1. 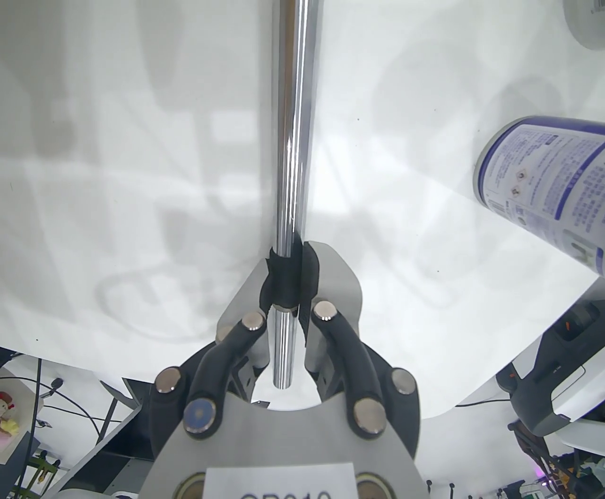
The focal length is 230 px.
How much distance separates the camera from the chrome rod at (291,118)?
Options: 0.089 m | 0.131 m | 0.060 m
0.089 m
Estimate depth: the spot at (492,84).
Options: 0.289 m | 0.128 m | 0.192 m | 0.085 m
0.085 m
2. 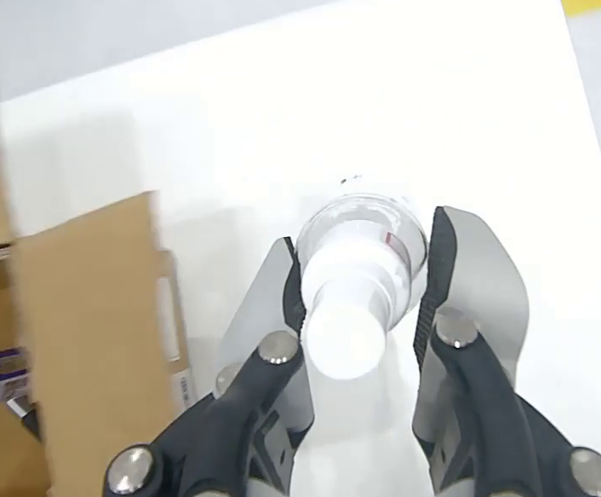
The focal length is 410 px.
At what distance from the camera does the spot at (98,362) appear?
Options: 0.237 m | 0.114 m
0.237 m
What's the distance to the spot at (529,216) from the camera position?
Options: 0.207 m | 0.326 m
0.326 m
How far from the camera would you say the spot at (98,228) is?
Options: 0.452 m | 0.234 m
0.234 m
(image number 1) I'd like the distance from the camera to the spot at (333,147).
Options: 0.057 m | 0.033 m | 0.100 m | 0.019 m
0.100 m
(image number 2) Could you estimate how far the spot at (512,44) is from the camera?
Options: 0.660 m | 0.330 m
0.330 m
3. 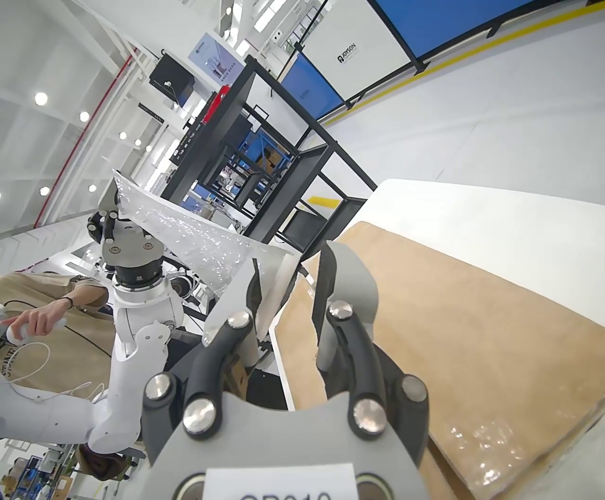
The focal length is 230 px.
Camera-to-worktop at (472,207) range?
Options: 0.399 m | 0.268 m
0.399 m
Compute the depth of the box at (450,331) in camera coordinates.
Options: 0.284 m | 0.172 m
0.172 m
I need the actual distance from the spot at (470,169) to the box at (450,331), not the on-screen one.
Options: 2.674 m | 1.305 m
1.305 m
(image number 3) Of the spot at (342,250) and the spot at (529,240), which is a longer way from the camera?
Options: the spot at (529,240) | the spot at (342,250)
the spot at (529,240)
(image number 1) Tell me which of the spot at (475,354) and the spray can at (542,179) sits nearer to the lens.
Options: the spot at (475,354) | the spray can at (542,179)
the spray can at (542,179)
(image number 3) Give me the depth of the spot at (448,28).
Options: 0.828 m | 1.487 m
1.487 m
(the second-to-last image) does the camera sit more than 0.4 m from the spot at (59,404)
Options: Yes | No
No
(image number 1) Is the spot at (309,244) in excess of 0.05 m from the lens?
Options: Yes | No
Yes
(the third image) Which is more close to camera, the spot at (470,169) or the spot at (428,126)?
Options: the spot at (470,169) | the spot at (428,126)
the spot at (470,169)
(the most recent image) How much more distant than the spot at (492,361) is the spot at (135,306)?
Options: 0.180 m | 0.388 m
0.180 m
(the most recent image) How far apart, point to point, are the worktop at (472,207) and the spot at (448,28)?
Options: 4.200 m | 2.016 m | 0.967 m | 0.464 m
2.016 m
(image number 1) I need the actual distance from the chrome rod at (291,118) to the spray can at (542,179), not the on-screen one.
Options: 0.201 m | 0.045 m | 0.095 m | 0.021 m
0.095 m
